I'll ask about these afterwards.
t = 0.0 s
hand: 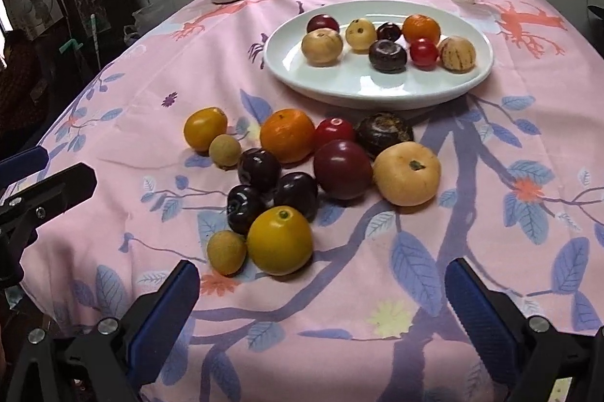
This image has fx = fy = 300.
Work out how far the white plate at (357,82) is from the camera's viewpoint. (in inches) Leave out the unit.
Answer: 11.3
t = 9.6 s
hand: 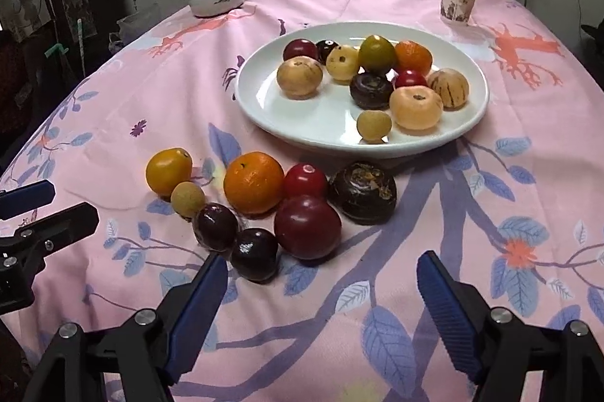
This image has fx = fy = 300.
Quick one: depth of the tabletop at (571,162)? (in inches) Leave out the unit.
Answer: 8.1
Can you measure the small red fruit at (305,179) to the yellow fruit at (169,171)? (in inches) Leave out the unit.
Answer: 4.4
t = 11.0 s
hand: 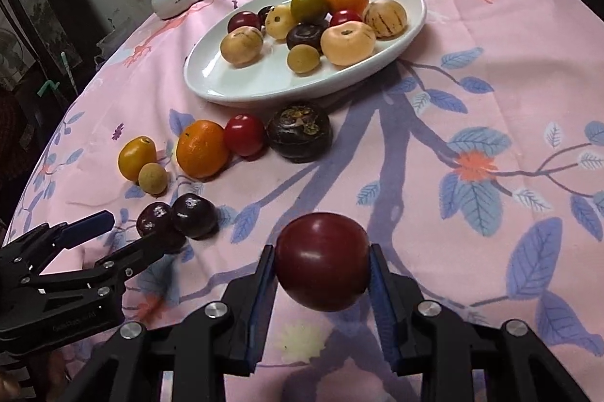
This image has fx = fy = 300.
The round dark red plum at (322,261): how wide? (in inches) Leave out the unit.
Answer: 1.4
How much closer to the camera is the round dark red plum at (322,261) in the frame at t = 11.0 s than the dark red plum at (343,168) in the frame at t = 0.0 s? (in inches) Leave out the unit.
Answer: 3.4
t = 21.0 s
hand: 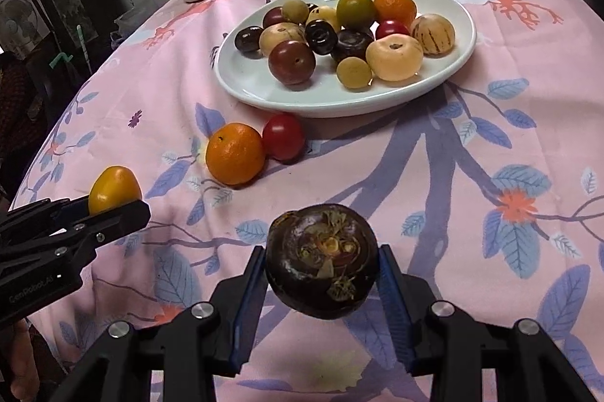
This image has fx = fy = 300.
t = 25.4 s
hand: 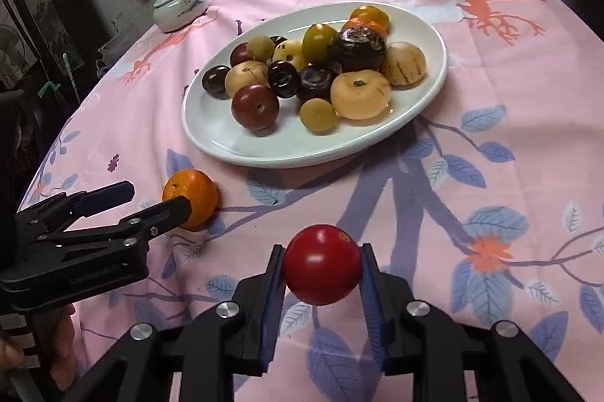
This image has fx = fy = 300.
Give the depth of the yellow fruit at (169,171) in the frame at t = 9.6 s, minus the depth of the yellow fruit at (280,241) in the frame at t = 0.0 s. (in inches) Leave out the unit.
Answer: 2.2
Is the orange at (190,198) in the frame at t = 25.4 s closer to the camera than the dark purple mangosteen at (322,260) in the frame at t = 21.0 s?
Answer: No.
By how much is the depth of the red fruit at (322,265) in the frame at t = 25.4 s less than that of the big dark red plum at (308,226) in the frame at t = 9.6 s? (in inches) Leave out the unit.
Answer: 2.5
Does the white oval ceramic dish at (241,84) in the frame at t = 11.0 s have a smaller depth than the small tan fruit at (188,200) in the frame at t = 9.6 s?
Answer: No.
